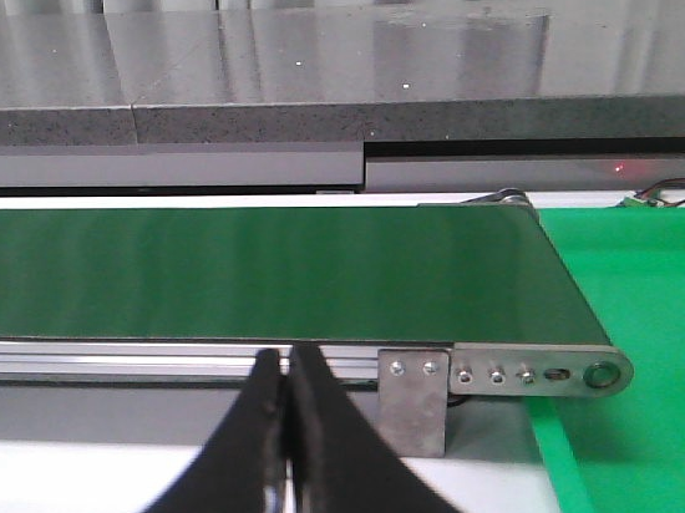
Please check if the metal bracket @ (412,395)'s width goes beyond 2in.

no

